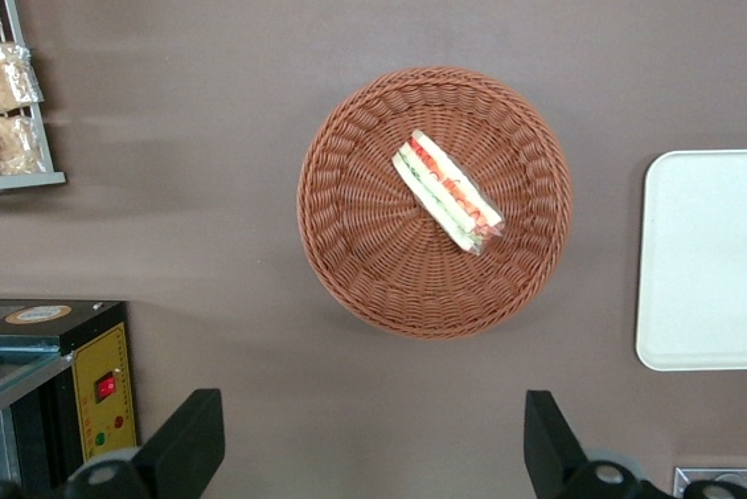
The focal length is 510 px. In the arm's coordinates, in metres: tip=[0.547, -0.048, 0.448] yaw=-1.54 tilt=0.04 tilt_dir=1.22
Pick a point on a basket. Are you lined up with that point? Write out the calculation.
Basket: pixel (347, 253)
Where the gripper would land: (417, 221)
Offset right in the picture ≈ -0.081 m
Offset up in the picture ≈ -0.036 m
Picture right, in the arm's axes = (cos(yaw), sin(yaw)) = (cos(-1.54), sin(-1.54)) = (0.031, -1.000)
Picture up, in the arm's axes = (-sin(yaw), cos(yaw)) = (1.000, 0.031)
Move = offset right × picture right + offset up × picture up = -0.081 × (0.031, -1.000) + (-0.036) × (1.000, 0.031) = (-0.039, 0.080) m
Goal = tip + move = (0.547, -0.048) + (-0.039, 0.080) = (0.508, 0.032) m
Distance to move = √((-0.039)² + 0.080²) = 0.089 m
Lined up (within 0.02 m)? 0.089 ≥ 0.02, so no
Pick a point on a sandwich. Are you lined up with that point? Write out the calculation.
Sandwich: pixel (447, 193)
Where the gripper would land: (417, 221)
Offset right in the picture ≈ 0.033 m
Offset up in the picture ≈ 0.038 m
Picture right, in the arm's axes = (cos(yaw), sin(yaw)) = (cos(-1.54), sin(-1.54)) = (0.031, -1.000)
Picture up, in the arm's axes = (-sin(yaw), cos(yaw)) = (1.000, 0.031)
Move = offset right × picture right + offset up × picture up = 0.033 × (0.031, -1.000) + 0.038 × (1.000, 0.031) = (0.039, -0.032) m
Goal = tip + move = (0.547, -0.048) + (0.039, -0.032) = (0.586, -0.080) m
Distance to move = √(0.039² + (-0.032)²) = 0.050 m
Lined up (within 0.02 m)? 0.050 ≥ 0.02, so no
